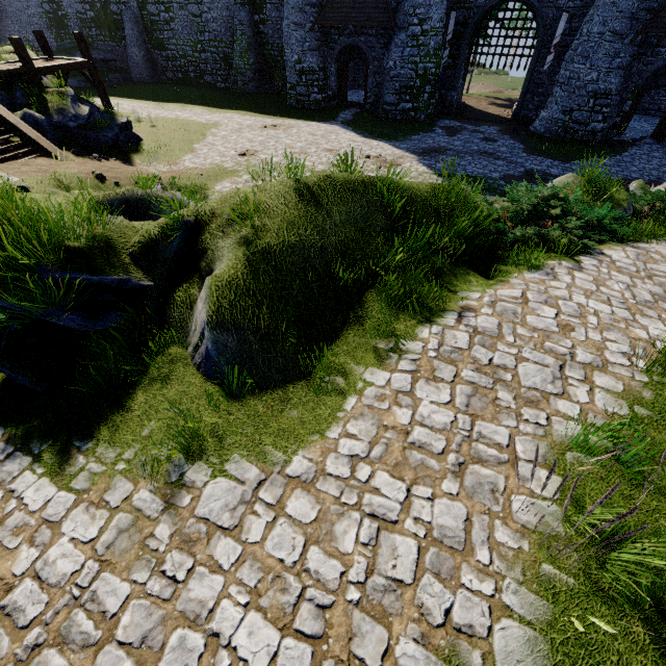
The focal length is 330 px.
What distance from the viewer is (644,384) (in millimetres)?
4070

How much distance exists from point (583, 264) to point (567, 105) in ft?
71.5

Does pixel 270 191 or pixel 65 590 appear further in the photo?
pixel 270 191

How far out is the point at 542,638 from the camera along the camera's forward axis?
2.48 metres

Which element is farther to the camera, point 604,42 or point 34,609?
point 604,42

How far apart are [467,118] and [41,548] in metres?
32.9

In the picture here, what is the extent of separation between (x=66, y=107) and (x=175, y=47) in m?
26.0

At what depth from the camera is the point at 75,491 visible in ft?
11.5

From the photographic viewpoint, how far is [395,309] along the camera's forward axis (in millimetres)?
5184

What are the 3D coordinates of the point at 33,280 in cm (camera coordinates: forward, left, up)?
(433, 389, 68)

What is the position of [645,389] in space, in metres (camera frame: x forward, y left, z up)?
(4.02, -3.77, -0.68)

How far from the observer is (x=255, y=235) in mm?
5051

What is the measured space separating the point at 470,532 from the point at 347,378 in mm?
2105

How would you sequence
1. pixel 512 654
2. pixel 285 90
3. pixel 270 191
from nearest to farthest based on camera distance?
pixel 512 654
pixel 270 191
pixel 285 90

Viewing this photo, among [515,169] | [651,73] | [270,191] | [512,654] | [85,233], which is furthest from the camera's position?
[651,73]

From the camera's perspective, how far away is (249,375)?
169 inches

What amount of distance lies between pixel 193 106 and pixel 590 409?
33005 mm

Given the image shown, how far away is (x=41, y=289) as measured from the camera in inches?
169

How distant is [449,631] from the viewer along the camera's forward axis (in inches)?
100

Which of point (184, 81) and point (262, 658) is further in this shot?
point (184, 81)

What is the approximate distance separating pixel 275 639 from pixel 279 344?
114 inches

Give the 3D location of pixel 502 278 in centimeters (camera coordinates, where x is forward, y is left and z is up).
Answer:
(606, -308, 99)

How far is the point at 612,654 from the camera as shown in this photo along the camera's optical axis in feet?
7.89
